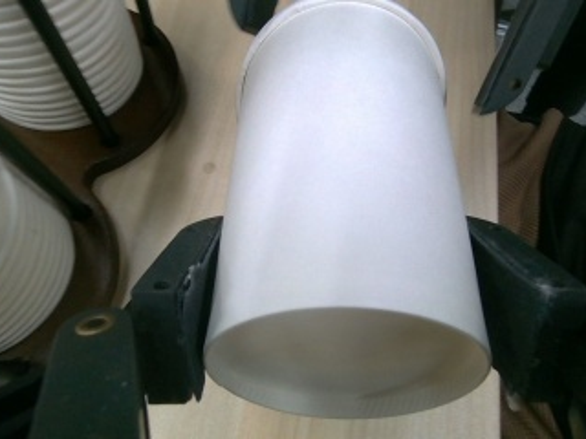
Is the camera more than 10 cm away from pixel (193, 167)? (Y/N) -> Y.
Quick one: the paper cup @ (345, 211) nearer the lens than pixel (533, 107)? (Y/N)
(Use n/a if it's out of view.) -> Y.
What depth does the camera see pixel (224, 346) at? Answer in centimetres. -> Estimated at 7.1 cm.
